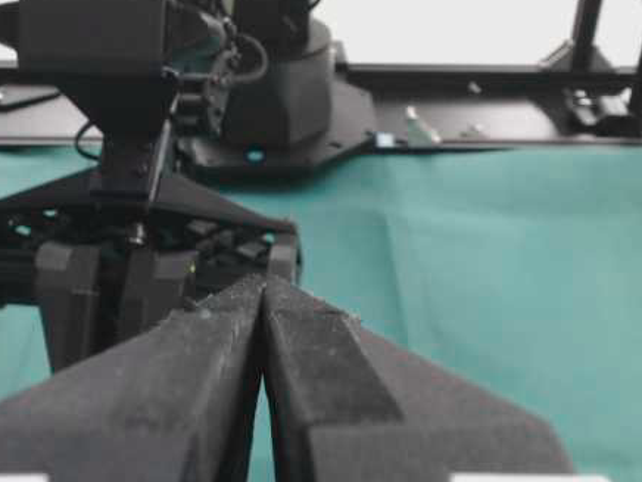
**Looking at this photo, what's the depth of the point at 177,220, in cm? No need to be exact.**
34 centimeters.

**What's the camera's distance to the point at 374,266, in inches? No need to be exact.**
I'd estimate 23 inches.

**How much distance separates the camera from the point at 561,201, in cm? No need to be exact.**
66 centimeters from the camera.

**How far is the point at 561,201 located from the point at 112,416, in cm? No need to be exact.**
About 62 centimeters, straight-line.

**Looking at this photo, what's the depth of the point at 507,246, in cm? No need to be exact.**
I'd say 61 centimeters.

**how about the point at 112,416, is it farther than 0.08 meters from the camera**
no

